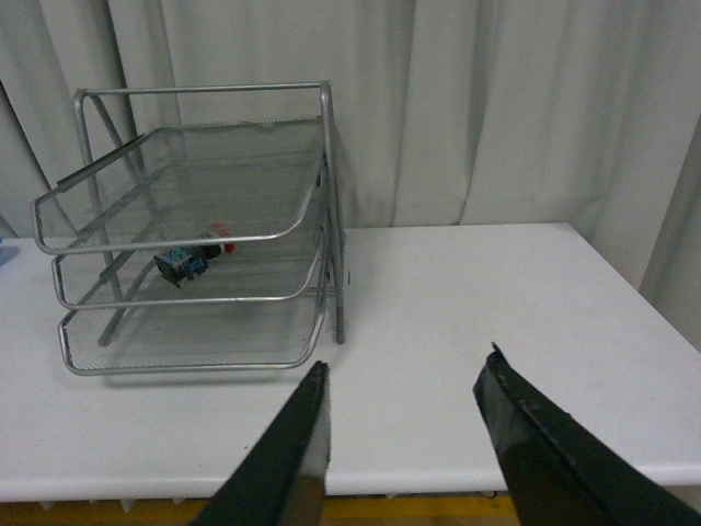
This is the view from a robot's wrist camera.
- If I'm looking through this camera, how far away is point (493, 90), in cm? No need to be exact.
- 62 cm.
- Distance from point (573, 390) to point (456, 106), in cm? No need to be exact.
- 42 cm.
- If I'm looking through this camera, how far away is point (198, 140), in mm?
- 655 mm.
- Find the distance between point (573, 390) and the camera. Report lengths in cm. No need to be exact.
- 44 cm.
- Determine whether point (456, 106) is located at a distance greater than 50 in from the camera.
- No.
